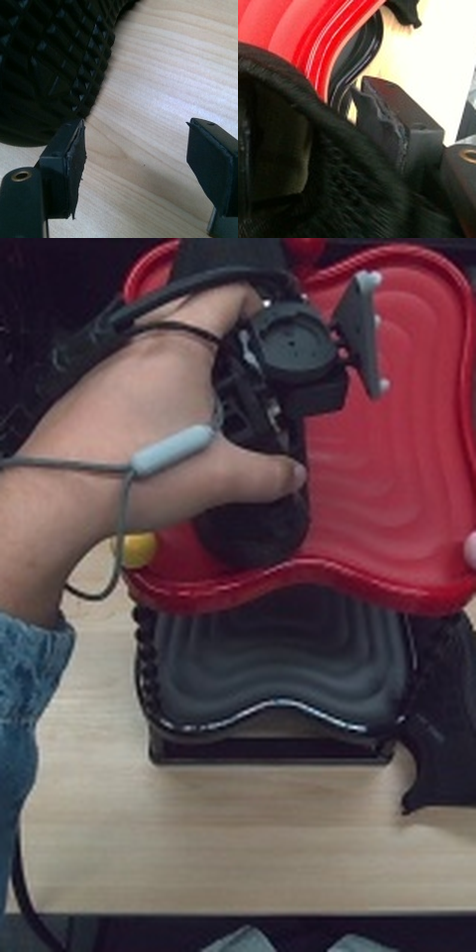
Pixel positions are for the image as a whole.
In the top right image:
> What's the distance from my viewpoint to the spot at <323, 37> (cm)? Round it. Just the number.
17
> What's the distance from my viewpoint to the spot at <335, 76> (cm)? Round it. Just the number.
39
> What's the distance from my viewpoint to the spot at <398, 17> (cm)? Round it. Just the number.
49
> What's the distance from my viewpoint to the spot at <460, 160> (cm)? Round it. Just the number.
8
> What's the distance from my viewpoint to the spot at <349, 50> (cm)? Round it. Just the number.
39
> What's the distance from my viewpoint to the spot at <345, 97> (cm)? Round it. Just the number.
40
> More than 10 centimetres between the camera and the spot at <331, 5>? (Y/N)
Y
